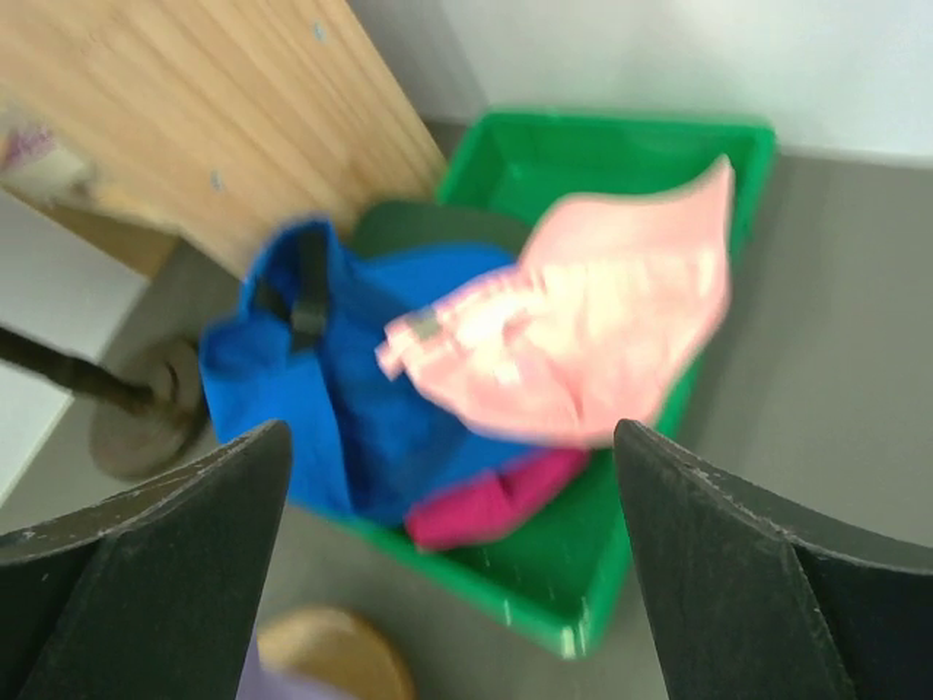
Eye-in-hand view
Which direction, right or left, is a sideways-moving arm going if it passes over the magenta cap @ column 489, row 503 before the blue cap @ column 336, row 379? left
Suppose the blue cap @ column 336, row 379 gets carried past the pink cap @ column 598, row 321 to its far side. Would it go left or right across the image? right
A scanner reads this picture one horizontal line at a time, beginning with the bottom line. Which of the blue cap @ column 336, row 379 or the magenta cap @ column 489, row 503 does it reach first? the magenta cap
